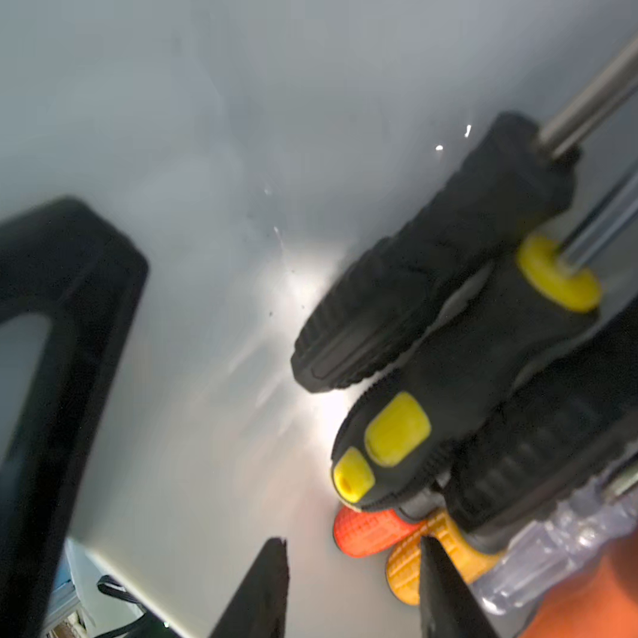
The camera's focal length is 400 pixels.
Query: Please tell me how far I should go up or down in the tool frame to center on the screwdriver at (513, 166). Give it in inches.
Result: Up: 3.3 in.
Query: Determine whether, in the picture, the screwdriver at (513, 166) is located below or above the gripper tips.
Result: Above.
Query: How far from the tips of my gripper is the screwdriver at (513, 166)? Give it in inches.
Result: 3.4 in.
